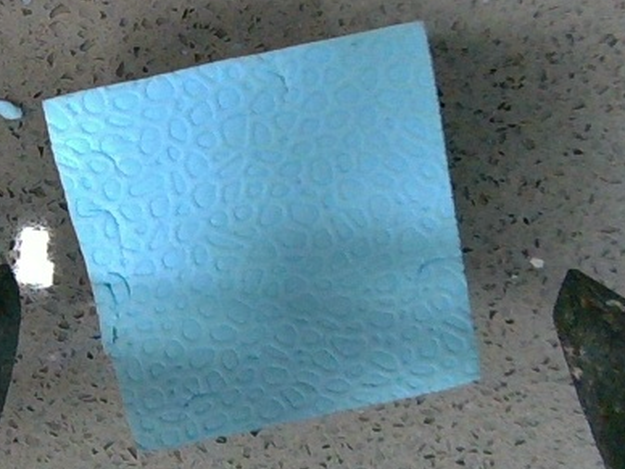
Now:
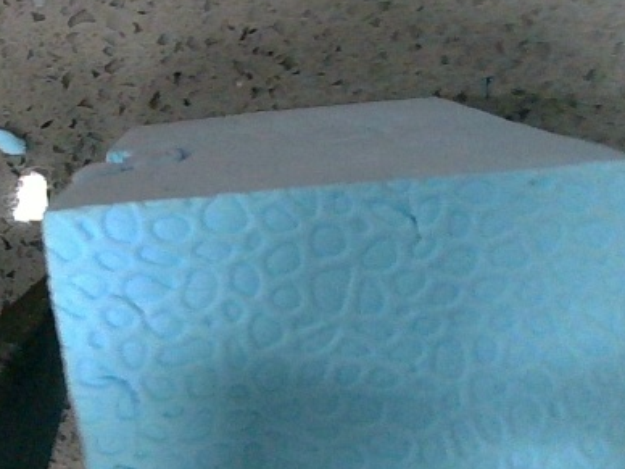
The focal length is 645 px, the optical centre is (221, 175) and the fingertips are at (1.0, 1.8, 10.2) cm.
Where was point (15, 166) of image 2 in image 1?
[14, 130]
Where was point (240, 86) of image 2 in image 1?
[185, 53]
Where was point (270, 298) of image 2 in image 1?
[196, 141]
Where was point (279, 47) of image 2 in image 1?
[212, 21]
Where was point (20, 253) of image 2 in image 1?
[21, 200]
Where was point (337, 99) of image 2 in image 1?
[257, 51]
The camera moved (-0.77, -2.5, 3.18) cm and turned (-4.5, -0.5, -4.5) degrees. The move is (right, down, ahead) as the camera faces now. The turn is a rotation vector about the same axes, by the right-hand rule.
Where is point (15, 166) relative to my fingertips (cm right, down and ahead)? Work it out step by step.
Match in image 1: (14, 130)
Lens distortion: small
Without the rotation = (14, 130) rotated by (4.5, 0.5, 4.5) degrees = (24, 63)
Parallax in y = 63 - 166 = -103 px
Pixels from centre = 63 - 175 = -112 px
Depth = (focal length · move down - pixels from centre · move ahead) / parallax = (645 · (-2.5) - (-112) · 3.18) / (-103) = (-1612.5 - (-356.16)) / (-103) = -1256.34 / (-103) = 12.2 cm
Right of the camera = (x - centre x) · depth / focal length = (15 - 221) · 12.2 / 645 = -3.9 cm
Down from the camera = (y - centre y) · depth / focal length = (166 - 175) · 12.2 / 645 = -0.2 cm
Offset = (right, down, depth) - fingertips = (-3.9, -0.2, 12.2) - (1.0, 1.8, 10.2) = (-4.9, -2.0, 2.0) cm
Between the fingers? no
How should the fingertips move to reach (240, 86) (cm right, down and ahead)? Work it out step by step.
Match in image 1: (185, 53)
Lens distortion: small
Without the rotation = (185, 53) rotated by (4.5, 0.5, 4.5) degrees = (202, -3)
Parallax in y = -3 - 86 = -89 px
Pixels from centre = -3 - 175 = -178 px
Depth = (focal length · move down - pixels from centre · move ahead) / parallax = (645 · (-2.5) - (-178) · 3.18) / (-89) = (-1612.5 - (-566.04)) / (-89) = -1046.46 / (-89) = 11.8 cm
Right of the camera = (x - centre x) · depth / focal length = (240 - 221) · 11.8 / 645 = 0.3 cm
Down from the camera = (y - centre y) · depth / focal length = (86 - 175) · 11.8 / 645 = -1.6 cm
Offset = (right, down, depth) - fingertips = (0.3, -1.6, 11.8) - (1.0, 1.8, 10.2) = (-0.7, -3.4, 1.6) cm
Between the fingers? no
